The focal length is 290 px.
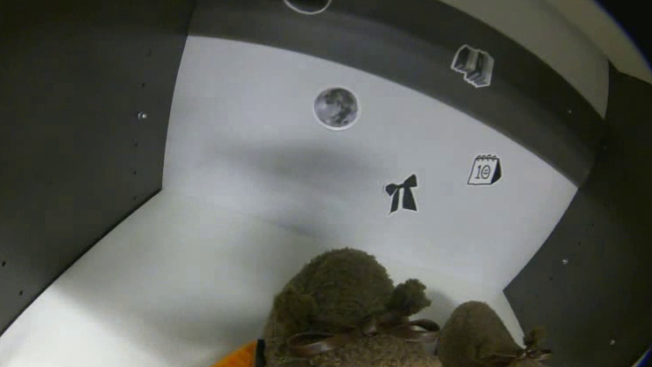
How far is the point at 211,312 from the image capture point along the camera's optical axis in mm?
167

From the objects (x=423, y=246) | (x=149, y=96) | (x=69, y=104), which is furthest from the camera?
(x=423, y=246)

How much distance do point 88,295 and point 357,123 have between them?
27.4 cm

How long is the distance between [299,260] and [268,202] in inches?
3.22

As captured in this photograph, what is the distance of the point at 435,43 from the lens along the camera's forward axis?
21.1cm

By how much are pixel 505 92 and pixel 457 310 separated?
225 millimetres

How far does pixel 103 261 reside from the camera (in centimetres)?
16.5

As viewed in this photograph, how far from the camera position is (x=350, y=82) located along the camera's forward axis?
0.238 meters

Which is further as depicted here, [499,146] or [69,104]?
[499,146]

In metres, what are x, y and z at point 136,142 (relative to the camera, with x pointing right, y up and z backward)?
(-0.167, 0.048, -0.211)

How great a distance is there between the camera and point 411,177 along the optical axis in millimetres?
272

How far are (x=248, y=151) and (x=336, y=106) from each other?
0.331ft

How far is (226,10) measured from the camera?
8.21 inches

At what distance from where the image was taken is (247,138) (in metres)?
0.270

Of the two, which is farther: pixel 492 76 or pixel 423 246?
pixel 423 246

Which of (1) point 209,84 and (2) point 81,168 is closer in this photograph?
(2) point 81,168

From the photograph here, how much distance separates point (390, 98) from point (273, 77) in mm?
107

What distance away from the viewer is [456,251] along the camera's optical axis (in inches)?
12.04

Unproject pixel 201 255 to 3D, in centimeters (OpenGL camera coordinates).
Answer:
(-10.8, -6.9, -22.0)

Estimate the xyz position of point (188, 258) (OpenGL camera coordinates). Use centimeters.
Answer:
(-11.6, -7.1, -21.0)

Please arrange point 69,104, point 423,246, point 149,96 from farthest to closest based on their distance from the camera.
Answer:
point 423,246 > point 149,96 > point 69,104

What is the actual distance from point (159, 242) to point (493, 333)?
0.924 feet

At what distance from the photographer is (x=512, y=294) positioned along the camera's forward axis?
303 millimetres
